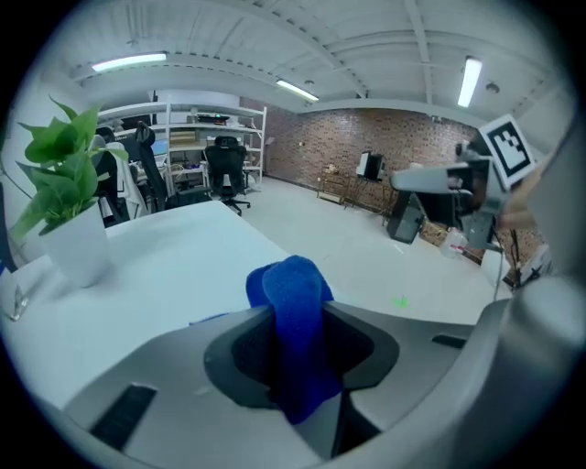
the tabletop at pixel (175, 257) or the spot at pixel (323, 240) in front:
tabletop at pixel (175, 257)
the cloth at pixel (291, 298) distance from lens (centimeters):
8.3
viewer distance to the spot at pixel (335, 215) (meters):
2.509
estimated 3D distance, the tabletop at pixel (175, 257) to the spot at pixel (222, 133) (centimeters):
350.5
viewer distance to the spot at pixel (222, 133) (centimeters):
247.6
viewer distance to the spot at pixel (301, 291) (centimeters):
8.6
